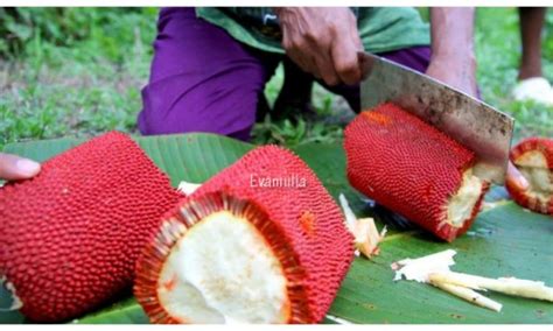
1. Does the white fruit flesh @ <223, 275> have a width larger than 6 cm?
Yes.
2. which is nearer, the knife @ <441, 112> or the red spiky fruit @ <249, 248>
red spiky fruit
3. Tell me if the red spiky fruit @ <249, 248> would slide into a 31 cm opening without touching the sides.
Yes.
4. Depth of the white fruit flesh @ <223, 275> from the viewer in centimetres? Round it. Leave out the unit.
93
